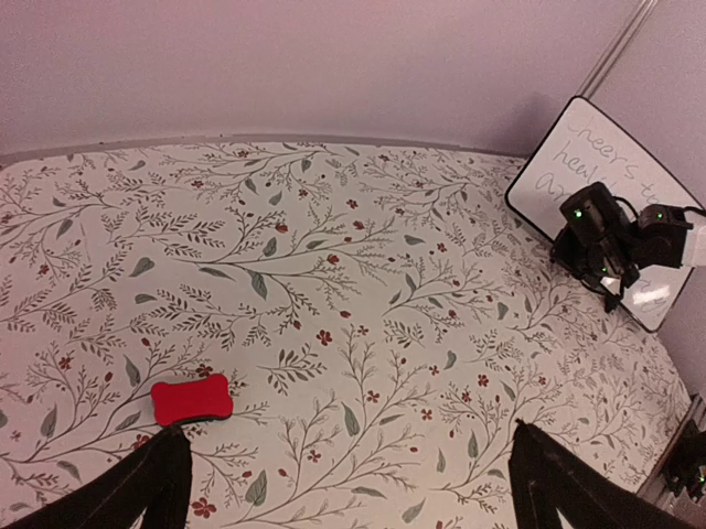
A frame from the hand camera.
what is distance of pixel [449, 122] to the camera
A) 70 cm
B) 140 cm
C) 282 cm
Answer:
A) 70 cm
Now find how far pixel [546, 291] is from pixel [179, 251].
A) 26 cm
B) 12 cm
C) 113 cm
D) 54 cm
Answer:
D) 54 cm
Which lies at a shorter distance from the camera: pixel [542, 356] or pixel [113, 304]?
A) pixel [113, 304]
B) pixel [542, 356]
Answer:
A) pixel [113, 304]
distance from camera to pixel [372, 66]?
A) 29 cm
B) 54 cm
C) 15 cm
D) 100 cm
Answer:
B) 54 cm
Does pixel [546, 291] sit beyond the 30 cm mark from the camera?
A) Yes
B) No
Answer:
A) Yes
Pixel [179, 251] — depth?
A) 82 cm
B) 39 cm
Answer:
B) 39 cm
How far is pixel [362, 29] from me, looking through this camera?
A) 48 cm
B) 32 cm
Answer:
A) 48 cm
